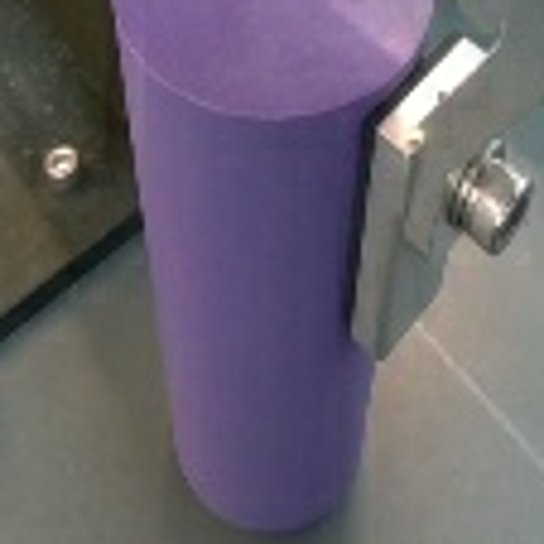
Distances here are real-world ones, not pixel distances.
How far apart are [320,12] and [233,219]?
1.10 inches

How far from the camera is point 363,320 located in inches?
5.46

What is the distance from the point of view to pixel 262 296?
134 mm

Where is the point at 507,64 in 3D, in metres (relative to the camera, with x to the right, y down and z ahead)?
(0.032, -0.021, 0.105)

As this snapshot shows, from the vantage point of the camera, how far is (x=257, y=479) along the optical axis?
17.0 cm

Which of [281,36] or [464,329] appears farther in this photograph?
[464,329]

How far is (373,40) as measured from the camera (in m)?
0.118

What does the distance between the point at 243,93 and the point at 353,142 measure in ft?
0.059

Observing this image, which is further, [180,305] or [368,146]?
[180,305]

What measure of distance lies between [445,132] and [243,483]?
8.6cm

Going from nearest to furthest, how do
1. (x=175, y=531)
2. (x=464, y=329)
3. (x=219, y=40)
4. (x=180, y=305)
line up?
(x=219, y=40) < (x=180, y=305) < (x=175, y=531) < (x=464, y=329)

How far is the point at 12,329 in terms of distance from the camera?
209 millimetres

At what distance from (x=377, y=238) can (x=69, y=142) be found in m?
0.140

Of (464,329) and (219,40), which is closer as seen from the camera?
(219,40)

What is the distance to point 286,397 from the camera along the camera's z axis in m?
0.153

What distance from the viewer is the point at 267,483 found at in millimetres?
171

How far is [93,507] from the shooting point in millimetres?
184

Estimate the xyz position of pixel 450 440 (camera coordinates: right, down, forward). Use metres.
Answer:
(0.046, 0.033, 0.193)

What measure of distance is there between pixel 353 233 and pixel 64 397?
0.102 m

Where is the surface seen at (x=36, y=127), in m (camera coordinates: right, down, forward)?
(-0.075, -0.034, 0.239)

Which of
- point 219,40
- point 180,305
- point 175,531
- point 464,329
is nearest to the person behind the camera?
point 219,40

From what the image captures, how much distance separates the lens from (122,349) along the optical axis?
0.207m

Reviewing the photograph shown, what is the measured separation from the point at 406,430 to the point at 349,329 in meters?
0.055
